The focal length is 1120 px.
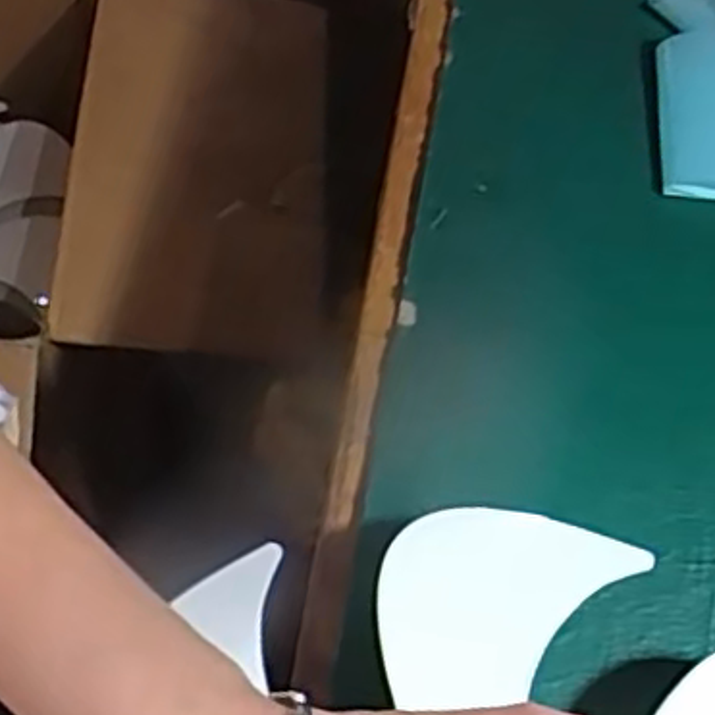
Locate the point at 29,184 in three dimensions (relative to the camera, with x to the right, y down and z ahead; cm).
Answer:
(-24.5, -13.0, 81.8)

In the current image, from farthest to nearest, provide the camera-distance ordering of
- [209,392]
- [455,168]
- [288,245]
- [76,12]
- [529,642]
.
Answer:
[209,392]
[76,12]
[288,245]
[455,168]
[529,642]

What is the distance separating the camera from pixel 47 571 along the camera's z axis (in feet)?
0.93

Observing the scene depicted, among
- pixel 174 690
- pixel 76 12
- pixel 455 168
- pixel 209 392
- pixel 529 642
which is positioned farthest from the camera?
pixel 209 392

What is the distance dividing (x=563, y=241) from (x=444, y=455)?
0.11 meters

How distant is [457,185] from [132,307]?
0.23 meters

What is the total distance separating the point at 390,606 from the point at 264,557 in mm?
47

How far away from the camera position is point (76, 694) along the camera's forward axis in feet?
0.90

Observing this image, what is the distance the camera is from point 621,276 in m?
0.45

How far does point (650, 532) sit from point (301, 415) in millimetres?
659

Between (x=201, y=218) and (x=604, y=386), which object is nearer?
(x=604, y=386)

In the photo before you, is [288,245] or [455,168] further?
[288,245]

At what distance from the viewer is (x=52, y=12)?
2.517 feet

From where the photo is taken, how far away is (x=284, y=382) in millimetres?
1035

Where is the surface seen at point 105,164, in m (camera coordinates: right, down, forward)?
(-0.164, -0.125, 0.714)

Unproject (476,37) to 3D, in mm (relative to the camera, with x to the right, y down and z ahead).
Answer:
(55, -147, 509)

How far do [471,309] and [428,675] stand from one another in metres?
0.15

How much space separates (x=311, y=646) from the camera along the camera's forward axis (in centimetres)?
37.4

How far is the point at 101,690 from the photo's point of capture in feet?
0.90

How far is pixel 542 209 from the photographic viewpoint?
46.2 cm

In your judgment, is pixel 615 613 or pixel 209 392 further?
pixel 209 392

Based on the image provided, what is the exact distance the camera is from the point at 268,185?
0.69 metres

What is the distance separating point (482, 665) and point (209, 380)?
72.7 centimetres
